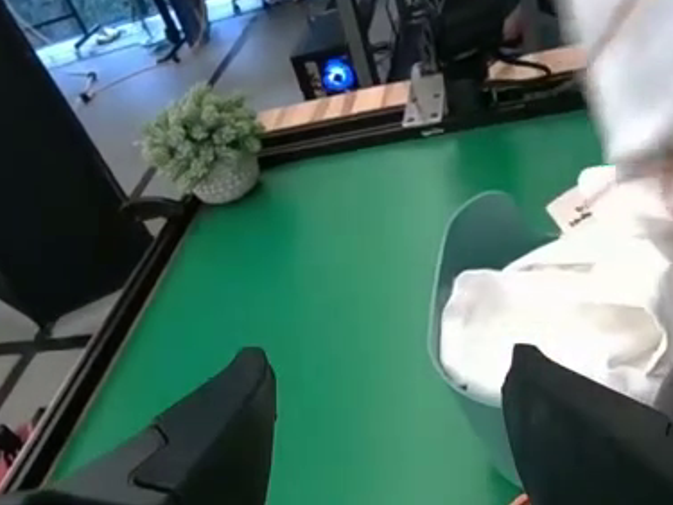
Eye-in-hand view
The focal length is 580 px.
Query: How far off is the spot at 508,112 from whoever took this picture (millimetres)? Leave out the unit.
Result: 726
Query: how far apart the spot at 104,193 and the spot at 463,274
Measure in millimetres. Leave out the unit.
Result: 1921
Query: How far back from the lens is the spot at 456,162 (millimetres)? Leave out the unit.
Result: 692
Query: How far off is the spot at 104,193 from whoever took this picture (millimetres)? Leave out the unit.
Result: 2028
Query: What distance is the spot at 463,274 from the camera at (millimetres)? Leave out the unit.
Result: 336
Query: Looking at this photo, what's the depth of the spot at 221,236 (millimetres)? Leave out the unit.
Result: 719
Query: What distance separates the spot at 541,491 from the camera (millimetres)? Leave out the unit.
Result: 87
